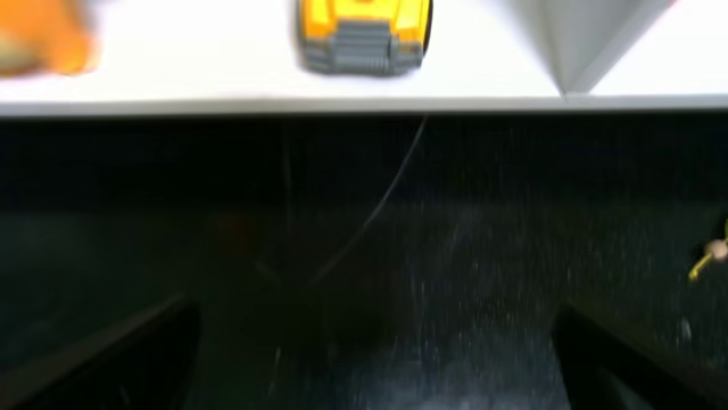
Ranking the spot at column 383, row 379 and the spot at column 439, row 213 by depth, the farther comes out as the spot at column 439, row 213.
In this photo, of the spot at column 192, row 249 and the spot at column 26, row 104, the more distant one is the spot at column 192, row 249.
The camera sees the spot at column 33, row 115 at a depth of 0.190 meters.
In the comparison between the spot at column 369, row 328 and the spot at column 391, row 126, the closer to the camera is the spot at column 369, row 328.
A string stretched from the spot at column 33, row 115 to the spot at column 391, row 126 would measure 0.220 meters.
